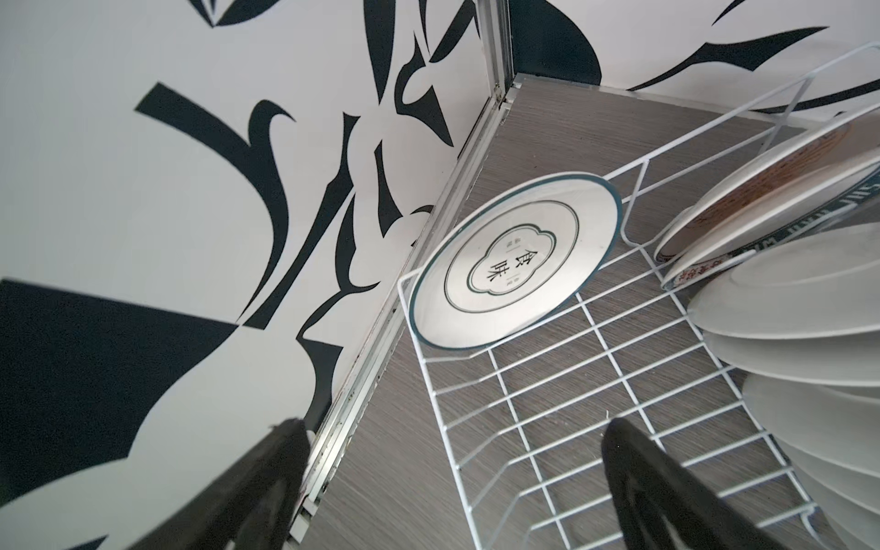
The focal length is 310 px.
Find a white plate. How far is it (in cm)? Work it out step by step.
Pixel: (527, 249)
Endpoints: (416, 333), (612, 186)
Size in pixels = √((612 − 416)² + (333 − 186)²) = 245 px
True size ≈ 18.7 cm
Depth = focal length × true size / size in pixels = 310 × 18.7 / 245 = 23.7 cm
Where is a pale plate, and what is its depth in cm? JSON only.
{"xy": [731, 191], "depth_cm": 20.3}
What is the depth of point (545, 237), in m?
0.258
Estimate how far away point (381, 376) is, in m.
0.388
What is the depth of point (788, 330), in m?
0.189
